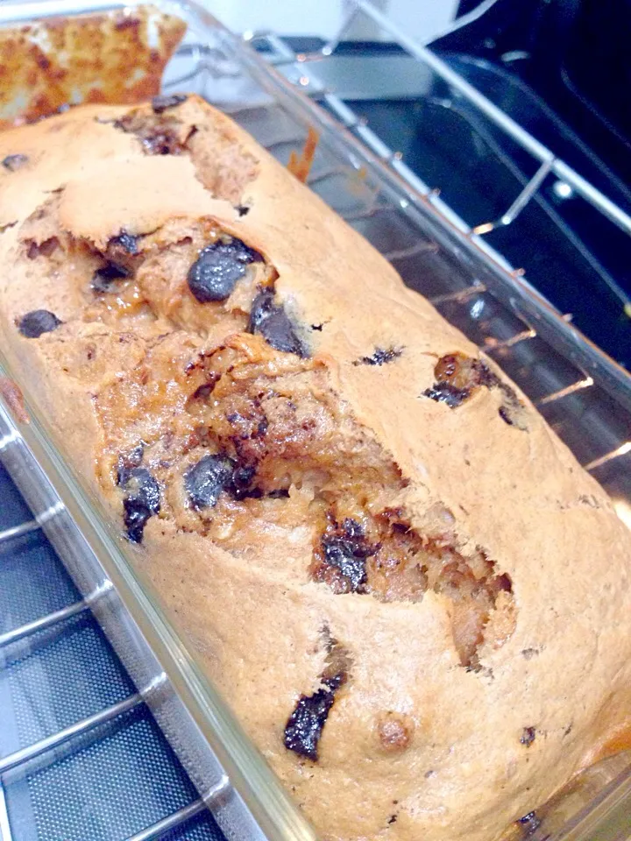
At full length, the melted chocolate chunk seen at (311, 718) measures close to 0.017 m.
